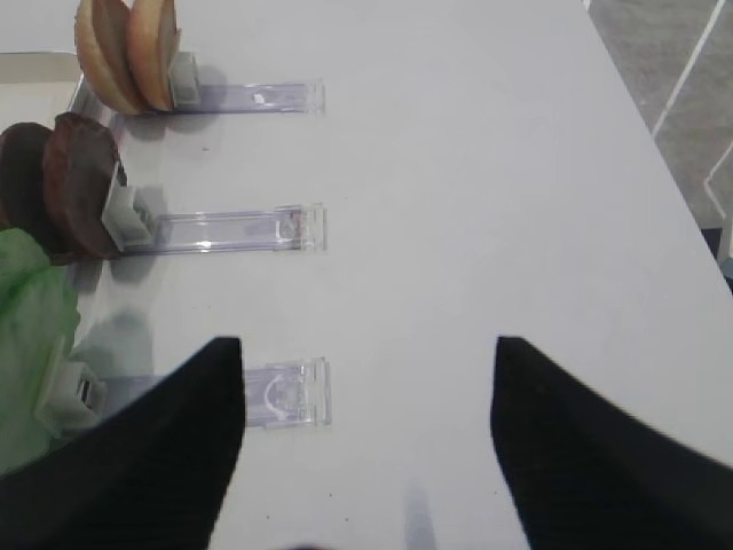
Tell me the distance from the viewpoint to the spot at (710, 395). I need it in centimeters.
Close to 33.0cm.

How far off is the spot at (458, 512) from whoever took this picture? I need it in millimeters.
About 287mm from the camera.

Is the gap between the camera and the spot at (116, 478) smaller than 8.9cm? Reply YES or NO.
YES

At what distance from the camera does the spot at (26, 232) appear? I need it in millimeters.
It's 287mm away.

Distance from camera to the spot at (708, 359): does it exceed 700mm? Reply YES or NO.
NO

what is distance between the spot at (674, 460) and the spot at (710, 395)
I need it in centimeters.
That's roughly 30.9cm.

